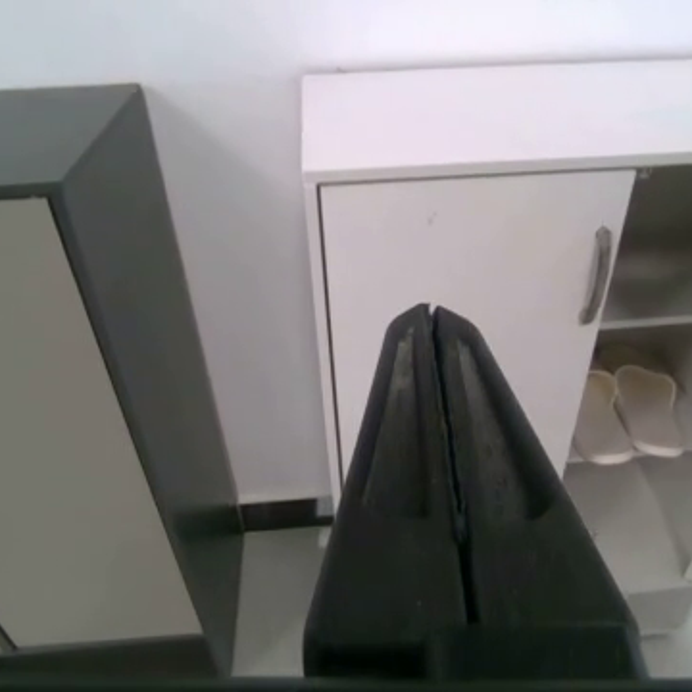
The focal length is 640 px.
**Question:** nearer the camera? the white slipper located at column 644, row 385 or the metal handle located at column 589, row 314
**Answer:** metal handle

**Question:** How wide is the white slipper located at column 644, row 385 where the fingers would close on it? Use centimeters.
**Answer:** 6.4

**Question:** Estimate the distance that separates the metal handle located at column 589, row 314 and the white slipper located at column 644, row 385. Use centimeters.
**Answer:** 31.1

